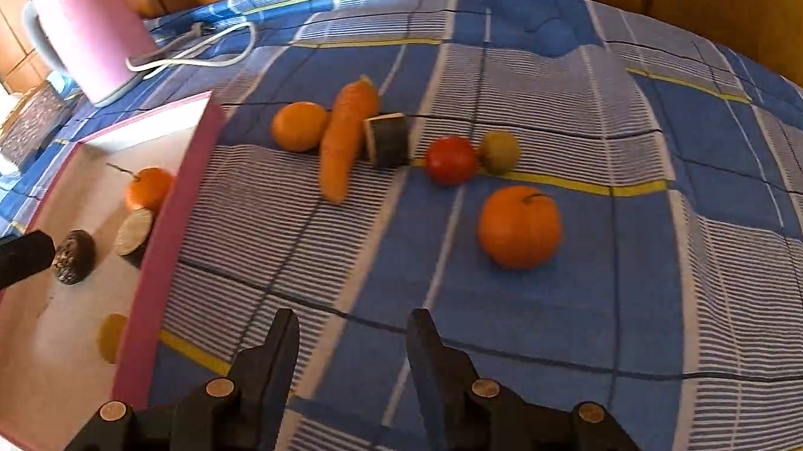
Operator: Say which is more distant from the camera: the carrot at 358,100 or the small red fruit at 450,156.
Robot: It would be the carrot.
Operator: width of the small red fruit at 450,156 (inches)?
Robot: Close to 1.2 in.
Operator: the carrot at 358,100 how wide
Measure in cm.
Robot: About 2.5 cm.
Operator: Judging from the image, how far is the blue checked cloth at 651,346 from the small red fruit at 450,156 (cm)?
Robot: About 14.6 cm apart.
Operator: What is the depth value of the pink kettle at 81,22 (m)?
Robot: The pink kettle at 81,22 sits about 0.356 m away.
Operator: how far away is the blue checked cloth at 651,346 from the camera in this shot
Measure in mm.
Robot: Around 117 mm.
